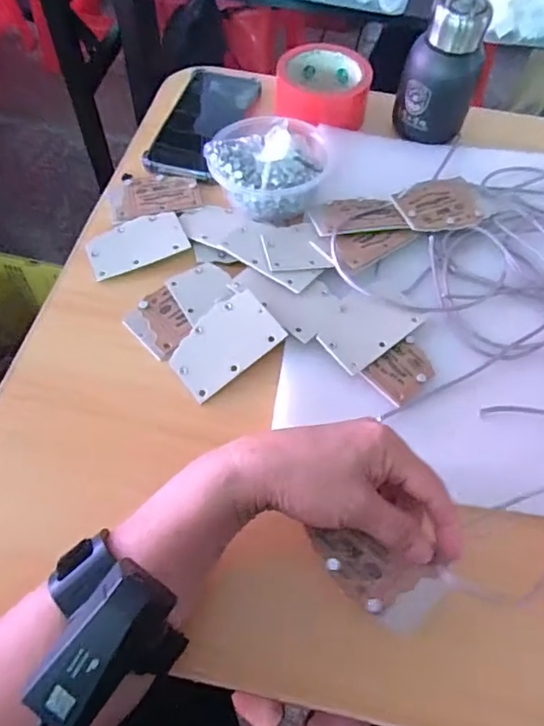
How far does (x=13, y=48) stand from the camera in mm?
1728

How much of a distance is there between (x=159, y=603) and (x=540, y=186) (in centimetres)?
48.8

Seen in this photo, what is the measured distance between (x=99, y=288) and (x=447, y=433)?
0.980 feet

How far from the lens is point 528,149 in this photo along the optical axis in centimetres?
55.0

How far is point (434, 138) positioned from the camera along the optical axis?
533 millimetres

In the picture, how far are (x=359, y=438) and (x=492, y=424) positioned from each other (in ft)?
0.460

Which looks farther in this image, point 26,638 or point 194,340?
point 194,340

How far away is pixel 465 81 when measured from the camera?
51.2 centimetres

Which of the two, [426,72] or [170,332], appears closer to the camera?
[170,332]

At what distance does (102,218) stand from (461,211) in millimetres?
324

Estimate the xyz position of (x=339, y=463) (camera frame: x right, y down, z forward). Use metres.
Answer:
(0.036, 0.053, 0.283)

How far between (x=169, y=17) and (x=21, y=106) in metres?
0.898

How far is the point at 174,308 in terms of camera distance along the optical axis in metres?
0.435

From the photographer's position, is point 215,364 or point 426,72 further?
point 426,72

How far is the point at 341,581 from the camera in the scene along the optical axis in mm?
305

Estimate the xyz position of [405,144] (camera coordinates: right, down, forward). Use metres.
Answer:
(0.135, -0.219, 0.533)

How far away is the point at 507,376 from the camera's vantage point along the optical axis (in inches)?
15.60

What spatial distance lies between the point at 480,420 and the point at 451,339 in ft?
0.230

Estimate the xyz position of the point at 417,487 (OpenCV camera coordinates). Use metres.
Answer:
(0.081, 0.069, 0.294)

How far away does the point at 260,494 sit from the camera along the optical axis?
0.935 feet

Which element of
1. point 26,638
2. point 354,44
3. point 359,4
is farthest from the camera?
point 354,44

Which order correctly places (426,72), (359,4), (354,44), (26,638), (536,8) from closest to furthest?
(26,638) < (426,72) < (536,8) < (359,4) < (354,44)

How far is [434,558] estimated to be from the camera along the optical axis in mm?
300
